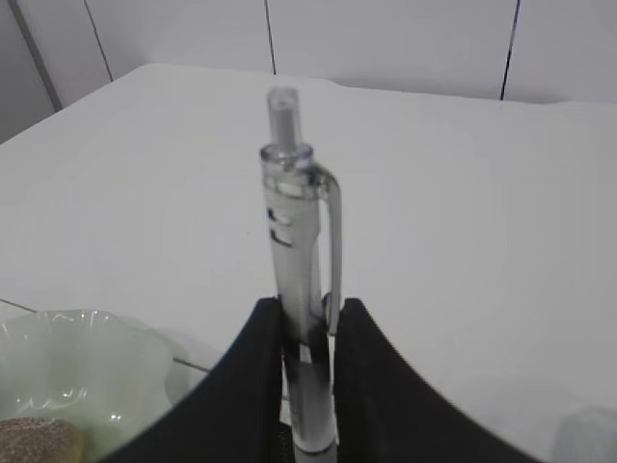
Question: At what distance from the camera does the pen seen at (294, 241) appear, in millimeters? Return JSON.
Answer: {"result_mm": 104}

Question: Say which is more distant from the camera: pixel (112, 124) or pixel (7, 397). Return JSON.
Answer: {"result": "pixel (112, 124)"}

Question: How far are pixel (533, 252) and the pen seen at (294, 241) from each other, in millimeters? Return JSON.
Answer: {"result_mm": 427}

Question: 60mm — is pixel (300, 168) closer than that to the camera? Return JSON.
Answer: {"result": false}

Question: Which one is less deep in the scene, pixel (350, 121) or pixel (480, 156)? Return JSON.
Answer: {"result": "pixel (480, 156)"}

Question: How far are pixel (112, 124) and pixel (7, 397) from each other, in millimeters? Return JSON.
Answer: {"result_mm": 520}

